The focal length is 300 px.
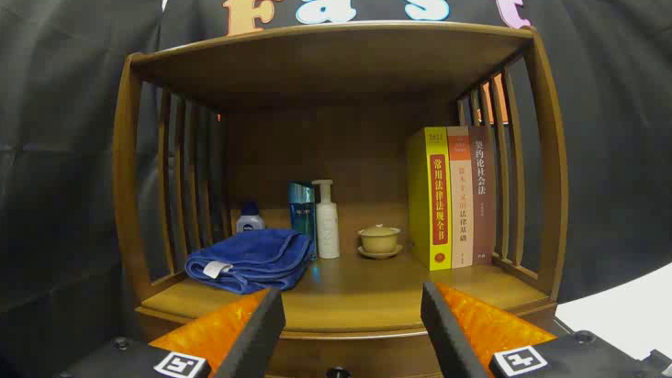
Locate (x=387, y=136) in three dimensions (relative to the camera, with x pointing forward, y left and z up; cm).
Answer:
(68.7, -12.1, 14.1)

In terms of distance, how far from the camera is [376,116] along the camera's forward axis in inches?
27.21

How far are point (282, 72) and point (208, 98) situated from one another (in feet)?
0.678

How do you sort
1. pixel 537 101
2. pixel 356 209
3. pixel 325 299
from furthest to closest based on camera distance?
pixel 356 209, pixel 325 299, pixel 537 101

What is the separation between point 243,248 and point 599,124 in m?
1.227

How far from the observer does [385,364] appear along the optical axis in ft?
0.979

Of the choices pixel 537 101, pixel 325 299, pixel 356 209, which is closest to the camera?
pixel 537 101

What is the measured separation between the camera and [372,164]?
0.688 metres

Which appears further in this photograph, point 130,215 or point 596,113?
point 596,113

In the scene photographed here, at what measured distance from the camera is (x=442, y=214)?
19.51 inches

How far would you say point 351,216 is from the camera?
2.253ft

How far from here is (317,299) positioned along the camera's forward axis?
408 millimetres

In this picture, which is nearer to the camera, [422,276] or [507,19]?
[422,276]

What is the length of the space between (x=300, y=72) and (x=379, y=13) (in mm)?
657

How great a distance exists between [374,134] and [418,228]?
27.3 cm

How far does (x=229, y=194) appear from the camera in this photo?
70.9 centimetres

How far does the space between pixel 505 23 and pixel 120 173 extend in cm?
124.3

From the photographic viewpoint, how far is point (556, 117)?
0.949ft

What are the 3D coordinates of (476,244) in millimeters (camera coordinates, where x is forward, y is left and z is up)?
(489, -247, -118)

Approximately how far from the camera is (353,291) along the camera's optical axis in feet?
1.424

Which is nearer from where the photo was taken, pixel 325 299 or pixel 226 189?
pixel 325 299

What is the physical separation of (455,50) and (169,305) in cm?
60.9

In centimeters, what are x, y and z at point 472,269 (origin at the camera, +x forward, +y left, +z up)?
(47.0, -23.4, -16.5)
